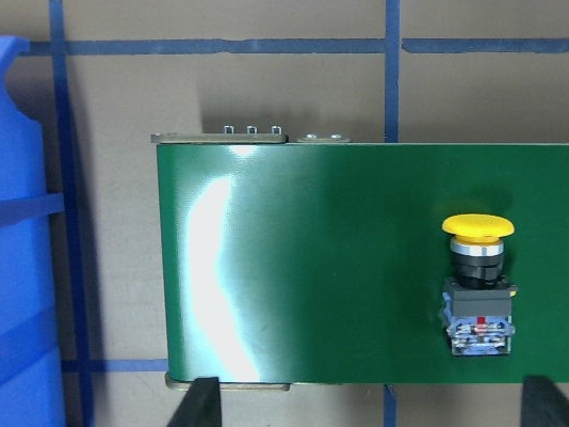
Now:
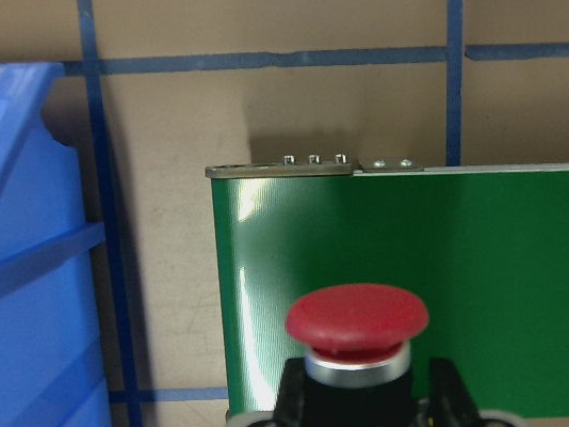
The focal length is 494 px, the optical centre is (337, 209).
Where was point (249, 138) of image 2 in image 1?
[202, 118]
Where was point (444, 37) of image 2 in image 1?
[383, 31]
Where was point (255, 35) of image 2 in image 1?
[210, 24]
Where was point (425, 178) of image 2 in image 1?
[352, 149]
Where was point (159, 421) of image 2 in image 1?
[109, 391]
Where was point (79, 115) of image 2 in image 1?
[45, 93]
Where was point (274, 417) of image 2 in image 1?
on the gripper
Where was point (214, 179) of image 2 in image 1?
[159, 145]
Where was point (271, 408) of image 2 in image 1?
[206, 365]
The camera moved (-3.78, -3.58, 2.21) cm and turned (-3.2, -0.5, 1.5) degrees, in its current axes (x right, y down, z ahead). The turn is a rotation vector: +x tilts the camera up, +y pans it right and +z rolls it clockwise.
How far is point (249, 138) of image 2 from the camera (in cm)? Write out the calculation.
Same point in image 1: (202, 118)
Lens distortion: small
With the camera's turn undone = (202, 118) rotated by (3.2, 0.5, -1.5) degrees = (202, 93)
Shift in x = 202 - 249 = -47 px
Pixels from centre = 202 - 337 = -135 px
Depth = (focal length * move right - pixels from centre * move ahead) / shift = (494 * (-3.78) - (-135) * 2.21) / (-47) = (-1867.32 - (-298.35)) / (-47) = -1568.97 / (-47) = 33.4 cm
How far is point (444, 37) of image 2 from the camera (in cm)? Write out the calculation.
Same point in image 1: (383, 31)
Lens distortion: small
With the camera's turn undone = (383, 31) rotated by (3.2, 0.5, -1.5) degrees = (383, -2)
Shift in x = 383 - 444 = -61 px
Pixels from centre = 383 - 337 = 46 px
Depth = (focal length * move right - pixels from centre * move ahead) / shift = (494 * (-3.78) - 46 * 2.21) / (-61) = (-1867.32 - 101.66) / (-61) = -1968.98 / (-61) = 32.3 cm
